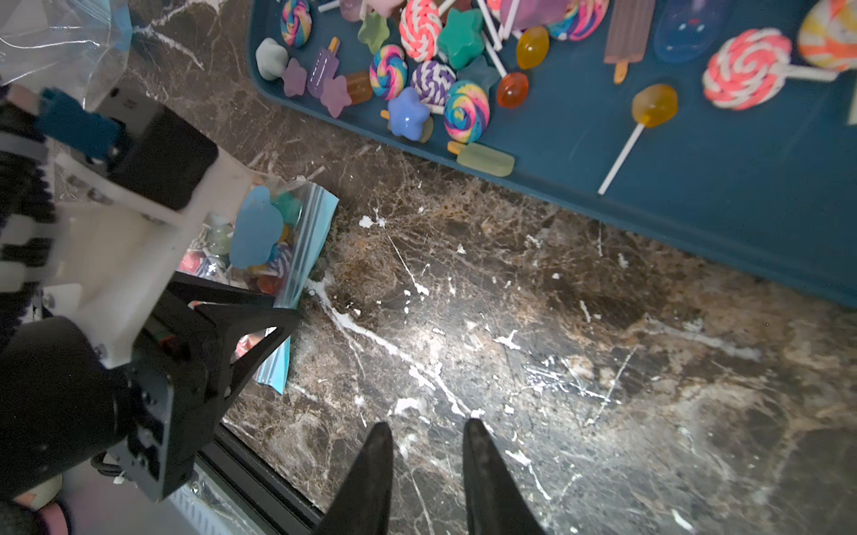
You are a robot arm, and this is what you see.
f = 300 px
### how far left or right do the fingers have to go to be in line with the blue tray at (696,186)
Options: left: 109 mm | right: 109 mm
right: 109 mm

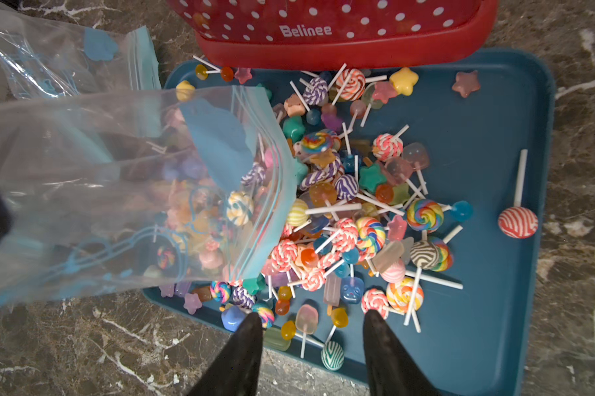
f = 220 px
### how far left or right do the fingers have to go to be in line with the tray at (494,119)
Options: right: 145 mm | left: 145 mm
right: 145 mm

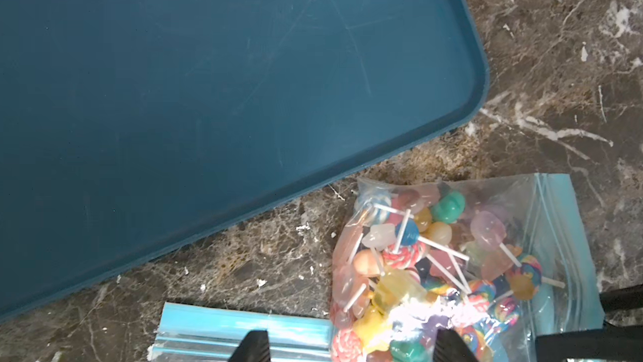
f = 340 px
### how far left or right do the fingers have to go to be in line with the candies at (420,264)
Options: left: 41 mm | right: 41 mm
right: 41 mm

